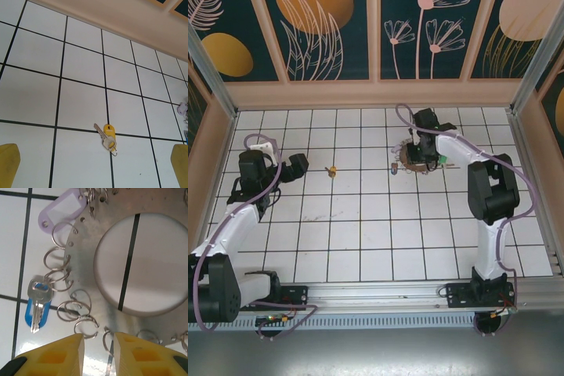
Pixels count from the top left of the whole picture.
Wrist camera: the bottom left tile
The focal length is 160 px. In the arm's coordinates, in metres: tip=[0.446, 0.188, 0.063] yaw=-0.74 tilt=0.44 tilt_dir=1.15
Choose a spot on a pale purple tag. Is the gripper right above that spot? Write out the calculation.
Pale purple tag: pixel (62, 211)
Where the gripper would land: (106, 318)
Gap right in the picture: about -0.037 m
Gap up in the picture: about 0.098 m
Picture right, in the arm's axes = (cos(yaw), sin(yaw)) = (cos(-0.74), sin(-0.74)) = (0.738, -0.674)
Picture up, in the arm's axes = (-sin(yaw), cos(yaw)) = (0.674, 0.738)
Move = gap right * picture right + gap up * picture up = -0.037 * (0.738, -0.674) + 0.098 * (0.674, 0.738) = (0.039, 0.097) m
New position = tip + move = (0.446, 0.188) + (0.039, 0.097) = (0.485, 0.285) m
Distance to move = sqrt(0.039^2 + 0.097^2) = 0.105 m
Lined up (within 0.02 m)? 0.105 >= 0.02, so no
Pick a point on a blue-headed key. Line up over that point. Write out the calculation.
Blue-headed key: pixel (37, 305)
Where the gripper would land: (106, 318)
Gap right in the picture: about -0.067 m
Gap up in the picture: about 0.012 m
Picture right, in the arm's axes = (cos(yaw), sin(yaw)) = (cos(-0.74), sin(-0.74)) = (0.738, -0.674)
Picture up, in the arm's axes = (-sin(yaw), cos(yaw)) = (0.674, 0.738)
Move = gap right * picture right + gap up * picture up = -0.067 * (0.738, -0.674) + 0.012 * (0.674, 0.738) = (-0.041, 0.054) m
New position = tip + move = (0.446, 0.188) + (-0.041, 0.054) = (0.405, 0.242) m
Distance to move = sqrt((-0.041)^2 + 0.054^2) = 0.068 m
Lined up before the move (within 0.02 m)? 0.068 >= 0.02, so no
